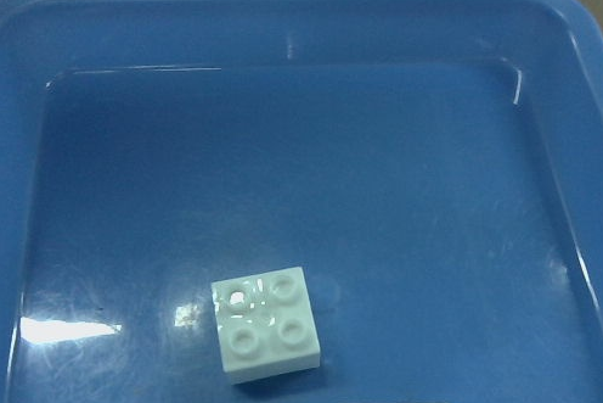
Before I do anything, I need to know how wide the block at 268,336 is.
3.2 centimeters
